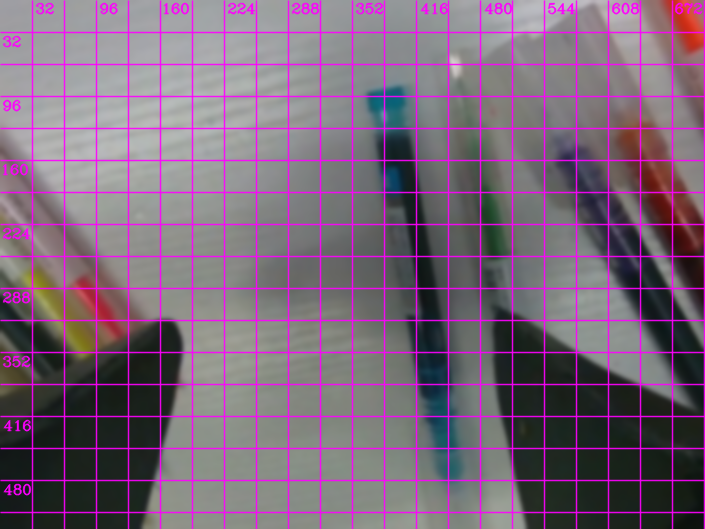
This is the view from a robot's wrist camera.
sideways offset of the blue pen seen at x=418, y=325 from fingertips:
22 mm right
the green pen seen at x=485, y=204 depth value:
160 mm
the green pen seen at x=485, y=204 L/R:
Right
